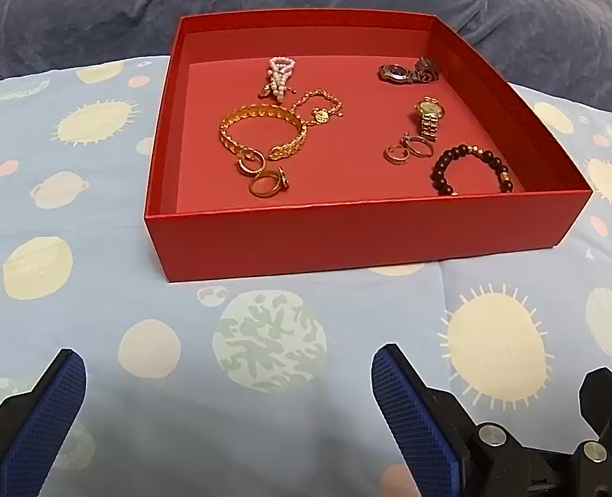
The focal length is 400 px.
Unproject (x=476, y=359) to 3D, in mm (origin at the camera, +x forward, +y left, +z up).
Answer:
(185, -86, -54)

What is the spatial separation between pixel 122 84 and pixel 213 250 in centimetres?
22.8

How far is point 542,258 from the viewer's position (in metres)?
0.226

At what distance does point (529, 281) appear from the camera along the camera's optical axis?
21.5 cm

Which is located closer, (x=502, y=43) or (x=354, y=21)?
(x=354, y=21)

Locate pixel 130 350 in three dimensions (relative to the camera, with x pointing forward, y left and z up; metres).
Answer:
(0.172, 0.080, -0.048)

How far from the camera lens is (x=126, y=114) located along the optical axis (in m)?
0.282

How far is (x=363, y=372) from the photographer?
6.99 inches

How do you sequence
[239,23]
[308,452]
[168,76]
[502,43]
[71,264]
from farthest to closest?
1. [502,43]
2. [239,23]
3. [168,76]
4. [71,264]
5. [308,452]

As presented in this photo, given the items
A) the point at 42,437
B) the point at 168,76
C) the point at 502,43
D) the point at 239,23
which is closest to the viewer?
the point at 42,437

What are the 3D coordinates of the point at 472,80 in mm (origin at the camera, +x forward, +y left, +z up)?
(298, -143, 136)

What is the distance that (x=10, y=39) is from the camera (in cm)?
62.2

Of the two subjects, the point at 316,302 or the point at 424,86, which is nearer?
the point at 316,302

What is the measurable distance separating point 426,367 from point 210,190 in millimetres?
156

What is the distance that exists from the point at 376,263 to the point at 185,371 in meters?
0.108

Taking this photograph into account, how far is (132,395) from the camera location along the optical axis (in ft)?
0.520

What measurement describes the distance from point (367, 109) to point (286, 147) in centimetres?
8.9

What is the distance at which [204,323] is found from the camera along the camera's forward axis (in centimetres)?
18.5

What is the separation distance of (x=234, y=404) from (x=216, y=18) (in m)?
0.305

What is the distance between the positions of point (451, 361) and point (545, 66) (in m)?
0.838

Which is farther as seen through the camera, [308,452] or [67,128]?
[67,128]

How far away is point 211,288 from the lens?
0.195 m

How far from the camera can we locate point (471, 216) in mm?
189
